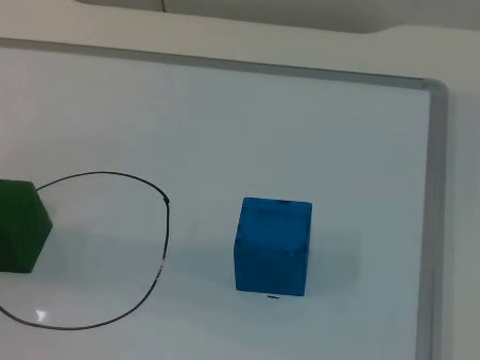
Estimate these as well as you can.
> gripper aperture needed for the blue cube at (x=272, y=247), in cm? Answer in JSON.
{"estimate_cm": 4.9}
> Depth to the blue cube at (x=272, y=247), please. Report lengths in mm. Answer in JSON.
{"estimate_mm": 430}
